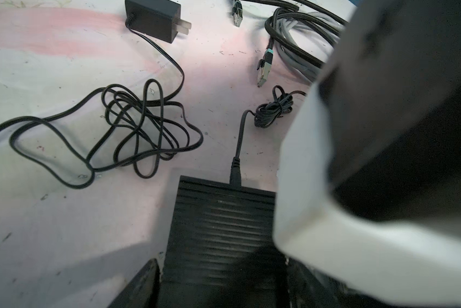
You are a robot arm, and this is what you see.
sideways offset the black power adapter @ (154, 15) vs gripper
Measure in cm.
I'd say 6.7 cm left.
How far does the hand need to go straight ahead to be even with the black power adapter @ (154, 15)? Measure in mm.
The black power adapter @ (154, 15): 172 mm.
